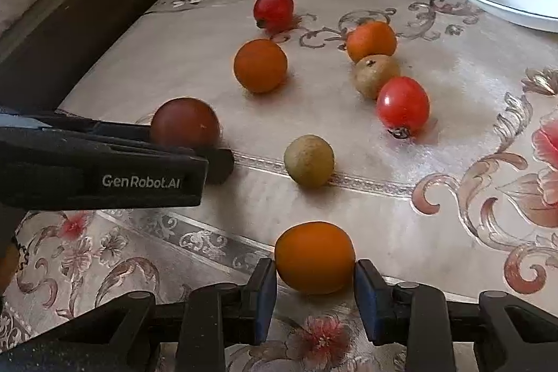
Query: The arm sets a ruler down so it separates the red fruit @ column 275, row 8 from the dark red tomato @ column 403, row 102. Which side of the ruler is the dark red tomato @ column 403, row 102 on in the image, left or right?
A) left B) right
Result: B) right
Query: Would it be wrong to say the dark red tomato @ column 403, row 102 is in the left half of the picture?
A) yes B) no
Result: A) yes
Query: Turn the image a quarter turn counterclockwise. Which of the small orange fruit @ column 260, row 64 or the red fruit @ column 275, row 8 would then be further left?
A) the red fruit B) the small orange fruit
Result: A) the red fruit
